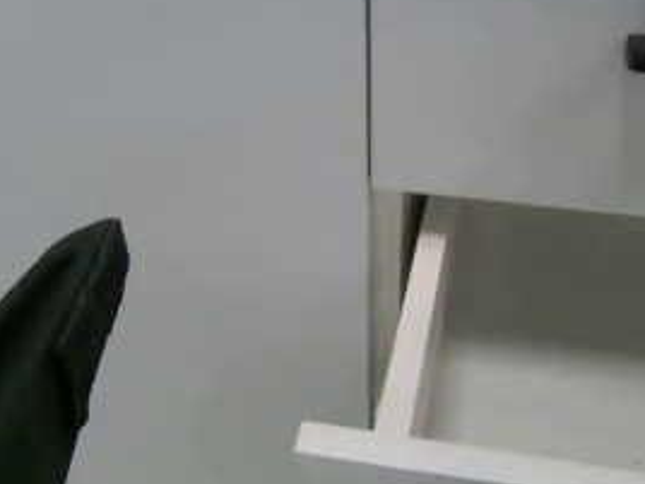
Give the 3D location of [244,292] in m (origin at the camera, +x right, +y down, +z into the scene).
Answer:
(-0.056, 0.038, 0.572)

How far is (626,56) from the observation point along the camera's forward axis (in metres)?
0.395

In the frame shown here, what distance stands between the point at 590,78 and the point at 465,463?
0.714ft

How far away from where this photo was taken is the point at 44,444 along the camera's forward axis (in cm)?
9.8

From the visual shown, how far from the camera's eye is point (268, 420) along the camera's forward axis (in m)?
0.655

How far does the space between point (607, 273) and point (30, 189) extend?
1.525 feet

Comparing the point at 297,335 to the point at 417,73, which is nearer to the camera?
the point at 417,73

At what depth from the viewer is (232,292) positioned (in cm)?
57.4

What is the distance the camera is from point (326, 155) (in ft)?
1.595

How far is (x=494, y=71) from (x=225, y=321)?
280 mm

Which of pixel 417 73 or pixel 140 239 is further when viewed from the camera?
pixel 140 239

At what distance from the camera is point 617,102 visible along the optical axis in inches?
16.70

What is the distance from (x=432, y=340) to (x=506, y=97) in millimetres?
151

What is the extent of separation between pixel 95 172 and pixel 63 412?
0.450 metres

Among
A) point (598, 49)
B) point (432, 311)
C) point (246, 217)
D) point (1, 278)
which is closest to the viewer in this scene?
point (598, 49)

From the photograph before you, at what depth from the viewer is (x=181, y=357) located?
63.0 centimetres

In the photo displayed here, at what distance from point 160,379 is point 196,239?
161 mm

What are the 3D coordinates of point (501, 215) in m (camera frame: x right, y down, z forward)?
(0.165, -0.023, 0.722)

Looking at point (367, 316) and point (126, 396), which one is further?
point (126, 396)

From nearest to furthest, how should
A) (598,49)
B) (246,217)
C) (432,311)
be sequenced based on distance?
(598,49) < (432,311) < (246,217)

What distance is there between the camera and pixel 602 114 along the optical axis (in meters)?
0.430

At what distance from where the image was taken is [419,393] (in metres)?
0.441

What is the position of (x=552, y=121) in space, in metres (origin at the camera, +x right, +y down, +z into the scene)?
(0.129, -0.067, 0.440)
